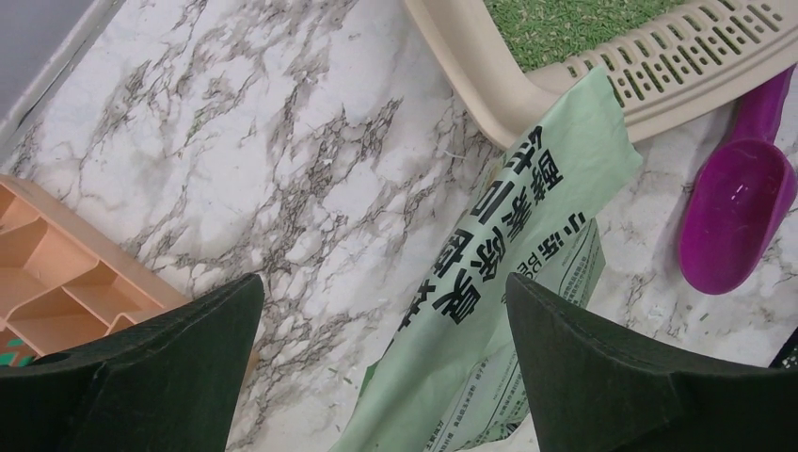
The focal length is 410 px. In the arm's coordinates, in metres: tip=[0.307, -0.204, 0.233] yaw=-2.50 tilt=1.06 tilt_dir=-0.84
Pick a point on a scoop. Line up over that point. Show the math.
Scoop: at (746, 187)
Spot straight below the gripper: (429, 295)
Error right in the picture ≈ 0.252 m
Error up in the picture ≈ 0.081 m
Picture right, in the arm's axes = (cos(yaw), sin(yaw)) = (cos(-2.50), sin(-2.50)) = (-0.801, -0.598)
Picture up, in the arm's axes = (-sin(yaw), cos(yaw)) = (0.598, -0.801)
Move = error right × picture right + error up × picture up = 0.252 × (-0.801, -0.598) + 0.081 × (0.598, -0.801) = (-0.153, -0.216) m
New position = tip + move = (0.307, -0.204) + (-0.153, -0.216) = (0.154, -0.420) m
Length of the move = √((-0.153)² + (-0.216)²) = 0.265 m
Already lined up (within 0.02 m)? 0.265 ≥ 0.02, so no
